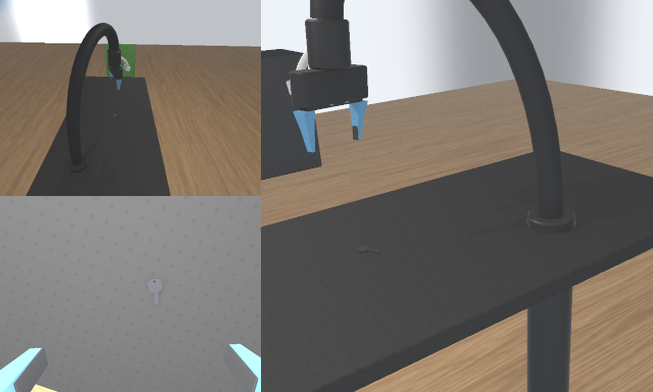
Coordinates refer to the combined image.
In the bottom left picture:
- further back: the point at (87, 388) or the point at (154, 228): the point at (87, 388)
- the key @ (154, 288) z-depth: 28 cm
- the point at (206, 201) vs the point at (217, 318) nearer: the point at (206, 201)
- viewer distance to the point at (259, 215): 24 cm
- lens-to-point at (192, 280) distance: 28 cm
